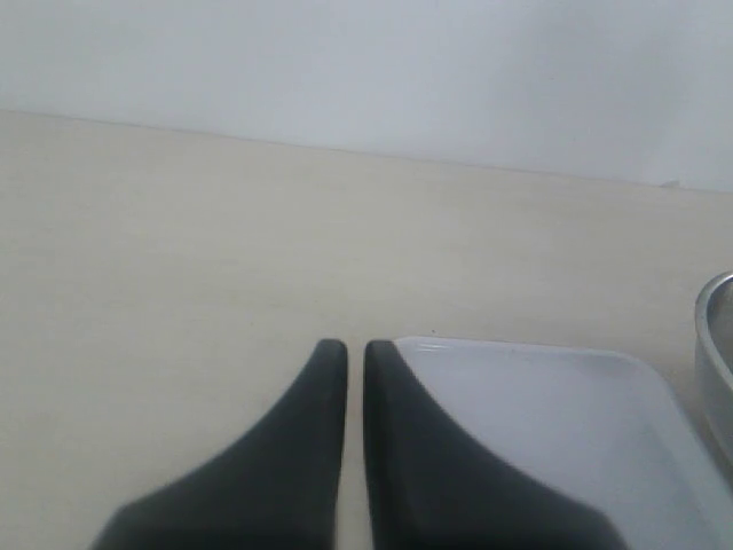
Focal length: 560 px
Q: Which is the closer of the two, the white tray at pixel 551,424 or the point at 307,244?
A: The white tray at pixel 551,424.
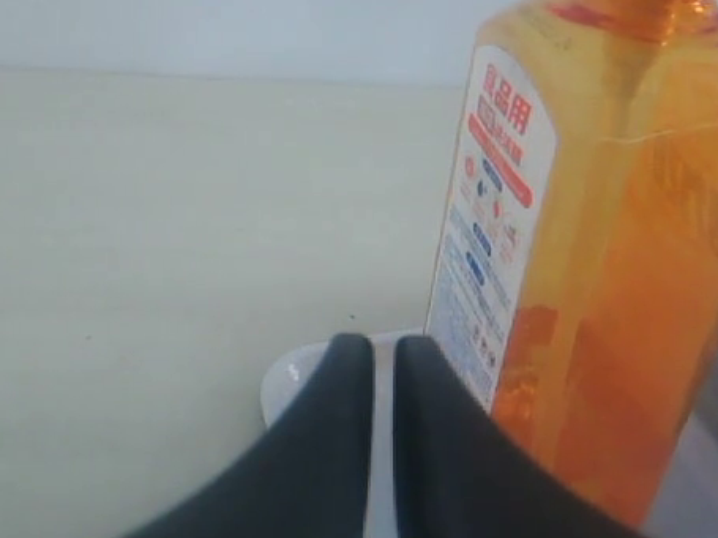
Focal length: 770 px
Q: Which is the closer of the two, the point at 95,186 or the point at 251,128?
A: The point at 95,186.
